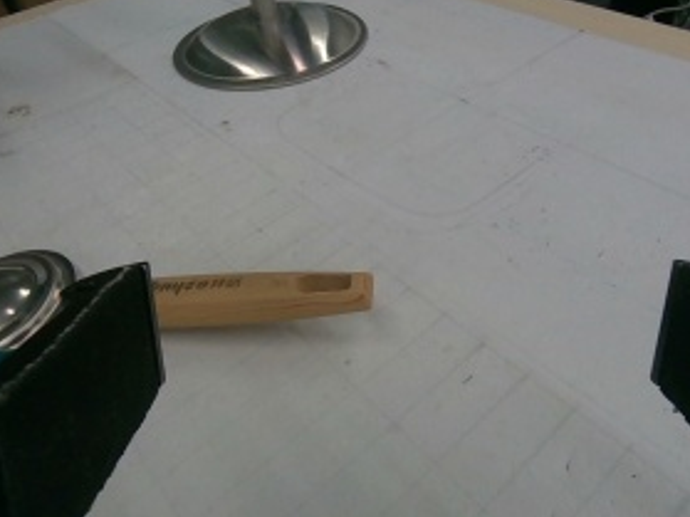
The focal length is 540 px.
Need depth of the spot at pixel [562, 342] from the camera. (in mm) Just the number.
201
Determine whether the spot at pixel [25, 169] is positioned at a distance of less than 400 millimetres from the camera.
yes
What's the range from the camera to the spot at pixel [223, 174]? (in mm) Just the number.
297
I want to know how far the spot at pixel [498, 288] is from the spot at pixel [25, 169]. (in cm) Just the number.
27.8
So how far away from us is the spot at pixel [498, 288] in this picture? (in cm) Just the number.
22.2
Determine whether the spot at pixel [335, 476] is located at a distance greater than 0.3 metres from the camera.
no
